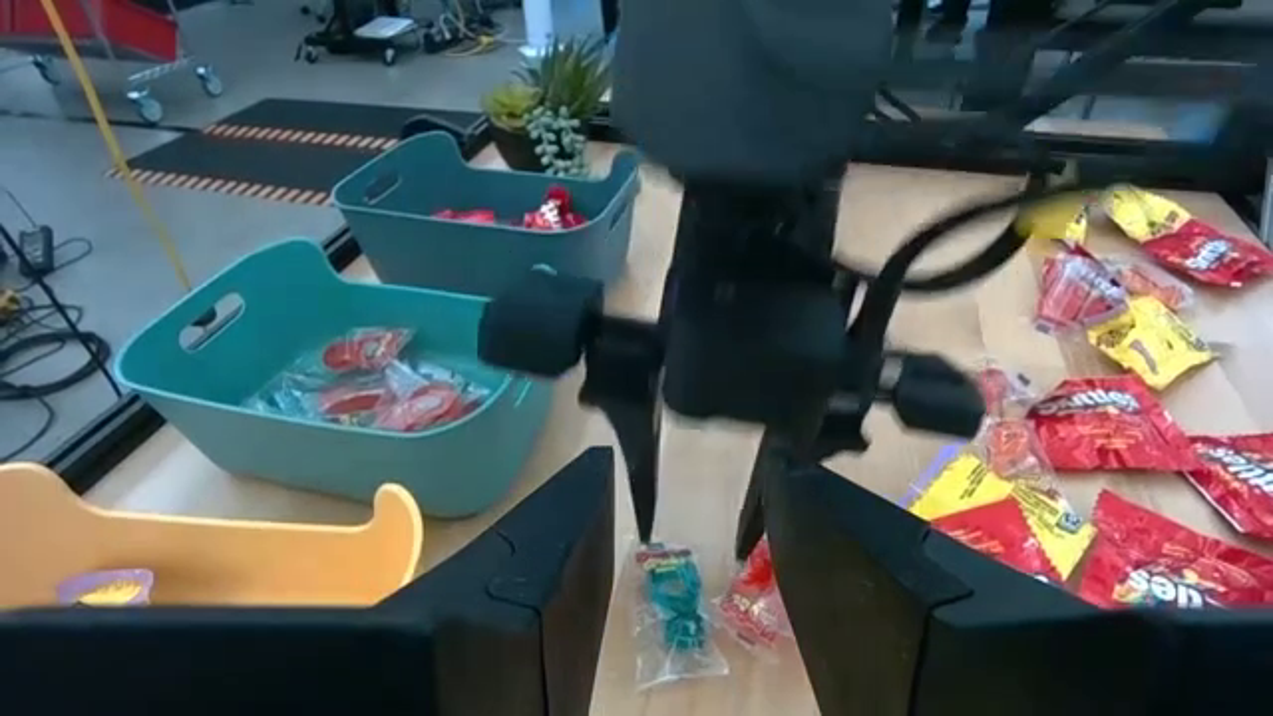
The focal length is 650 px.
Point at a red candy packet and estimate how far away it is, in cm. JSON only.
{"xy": [1106, 428], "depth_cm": 35.0}
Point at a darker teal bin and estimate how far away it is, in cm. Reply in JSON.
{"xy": [458, 460], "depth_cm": 29.2}
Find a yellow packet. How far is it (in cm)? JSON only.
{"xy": [1146, 339], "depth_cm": 39.9}
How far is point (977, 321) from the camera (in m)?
0.450
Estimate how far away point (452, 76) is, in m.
3.710
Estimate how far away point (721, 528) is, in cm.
32.5
